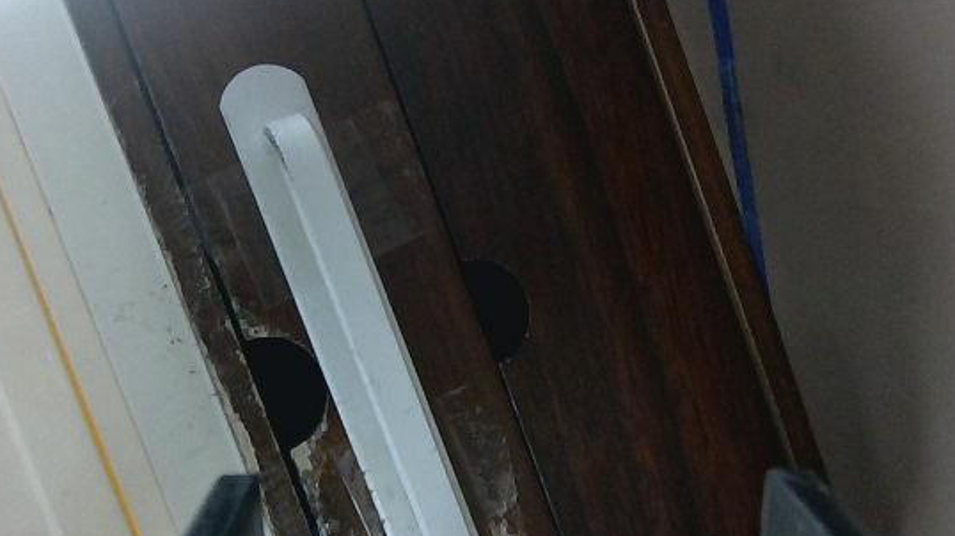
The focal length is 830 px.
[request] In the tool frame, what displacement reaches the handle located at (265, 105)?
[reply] left 7.5 cm, up 6.8 cm and forward 12.9 cm
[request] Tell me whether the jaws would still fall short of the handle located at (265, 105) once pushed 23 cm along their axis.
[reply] no
